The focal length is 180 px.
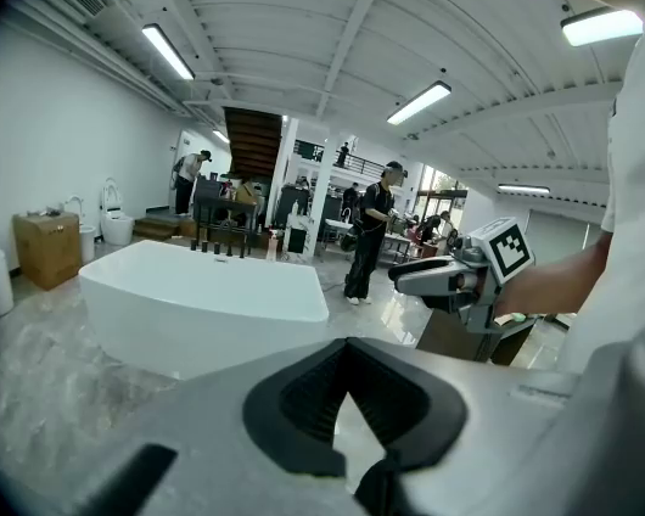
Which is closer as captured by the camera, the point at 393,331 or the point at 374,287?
the point at 393,331

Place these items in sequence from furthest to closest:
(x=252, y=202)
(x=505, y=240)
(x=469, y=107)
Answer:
(x=252, y=202) > (x=469, y=107) > (x=505, y=240)

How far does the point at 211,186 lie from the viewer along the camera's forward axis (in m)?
3.228

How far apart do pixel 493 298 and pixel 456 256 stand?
0.084m

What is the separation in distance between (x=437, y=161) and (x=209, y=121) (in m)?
5.736

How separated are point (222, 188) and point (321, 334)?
141.09 inches

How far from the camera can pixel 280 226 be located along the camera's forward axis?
3.789 metres

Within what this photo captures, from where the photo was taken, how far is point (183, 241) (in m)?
2.986

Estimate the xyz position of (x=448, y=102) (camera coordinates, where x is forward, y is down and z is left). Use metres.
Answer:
(1.683, -2.121, -1.666)

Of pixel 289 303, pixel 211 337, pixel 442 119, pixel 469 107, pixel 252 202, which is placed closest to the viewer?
pixel 211 337

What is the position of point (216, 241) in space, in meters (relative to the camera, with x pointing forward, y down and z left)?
(3.377, -0.308, 2.087)

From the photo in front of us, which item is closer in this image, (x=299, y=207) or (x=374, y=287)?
(x=374, y=287)

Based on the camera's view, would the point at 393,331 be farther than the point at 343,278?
No

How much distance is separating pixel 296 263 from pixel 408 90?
3.250 metres

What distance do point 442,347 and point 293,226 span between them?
9.021ft

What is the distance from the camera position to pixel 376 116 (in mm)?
2729

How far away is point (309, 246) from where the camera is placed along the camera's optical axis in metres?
3.391

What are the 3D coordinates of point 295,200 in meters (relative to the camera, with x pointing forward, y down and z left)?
(3.654, -1.177, 0.569)

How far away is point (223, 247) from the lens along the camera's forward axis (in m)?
3.228

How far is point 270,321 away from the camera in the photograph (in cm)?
81.3

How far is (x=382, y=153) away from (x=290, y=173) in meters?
5.449

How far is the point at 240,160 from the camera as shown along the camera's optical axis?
454.5cm

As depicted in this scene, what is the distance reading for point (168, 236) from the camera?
2.912 metres
